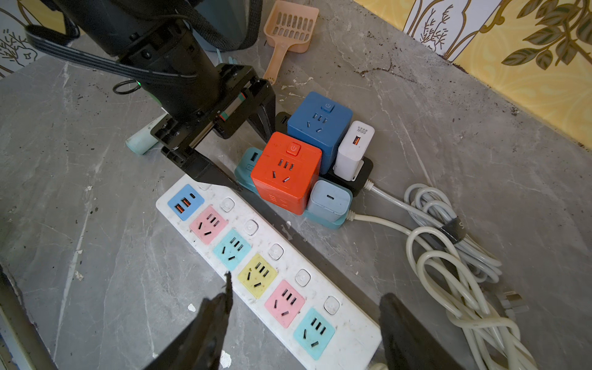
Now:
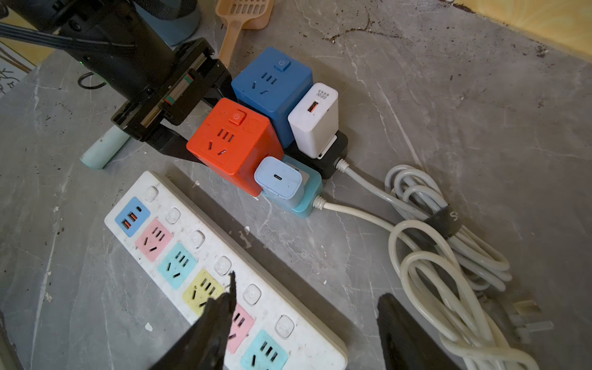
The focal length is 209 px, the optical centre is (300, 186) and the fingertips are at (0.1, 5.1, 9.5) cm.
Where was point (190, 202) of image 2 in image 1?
[239, 194]
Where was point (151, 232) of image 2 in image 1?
[206, 217]
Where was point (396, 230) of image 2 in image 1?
[412, 234]
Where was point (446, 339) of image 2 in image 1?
[452, 317]
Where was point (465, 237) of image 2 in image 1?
[470, 242]
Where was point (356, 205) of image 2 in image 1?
[380, 215]
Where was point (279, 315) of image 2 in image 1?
[327, 296]
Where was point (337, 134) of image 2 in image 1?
[363, 159]
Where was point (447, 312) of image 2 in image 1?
[453, 298]
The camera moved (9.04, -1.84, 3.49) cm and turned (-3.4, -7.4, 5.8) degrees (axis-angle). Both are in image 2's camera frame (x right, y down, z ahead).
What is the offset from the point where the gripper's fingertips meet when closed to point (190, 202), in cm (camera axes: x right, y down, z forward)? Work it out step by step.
Match in image 1: (239, 194)
Lens distortion: small
With the camera's turn undone = (239, 194) rotated by (3.4, 7.4, -5.8) degrees = (268, 186)
Disparity in x = 268 - 190 = 78 px
Pixels from centre = 268 - 300 = -32 px
Depth = (focal length * move right - pixels from centre * move ahead) / disparity = (209 * 9.04 - (-32) * 3.49) / 78 = (1889.36 - (-111.68)) / 78 = 2001.04 / 78 = 25.7 cm
Right of the camera = (x - centre x) * depth / focal length = (190 - 300) * 25.7 / 209 = -13.5 cm
Down from the camera = (y - centre y) * depth / focal length = (202 - 186) * 25.7 / 209 = 2.0 cm
Offset = (right, down, depth) - fingertips = (-13.5, 2.0, 25.7) - (0.1, 5.1, 9.5) = (-13.6, -3.1, 16.2) cm
Between the fingers? no
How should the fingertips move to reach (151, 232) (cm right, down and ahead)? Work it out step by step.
Match in image 1: (206, 217)
Lens distortion: small
With the camera's turn undone = (206, 217) rotated by (3.4, 7.4, -5.8) degrees = (240, 211)
Disparity in x = 240 - 151 = 89 px
Pixels from centre = 240 - 300 = -60 px
Depth = (focal length * move right - pixels from centre * move ahead) / disparity = (209 * 9.04 - (-60) * 3.49) / 89 = (1889.36 - (-209.4)) / 89 = 2098.76 / 89 = 23.6 cm
Right of the camera ~ -16.9 cm
Down from the camera ~ 4.9 cm
Offset = (right, down, depth) - fingertips = (-16.9, 4.9, 23.6) - (0.1, 5.1, 9.5) = (-17.0, -0.2, 14.1) cm
Between the fingers? no
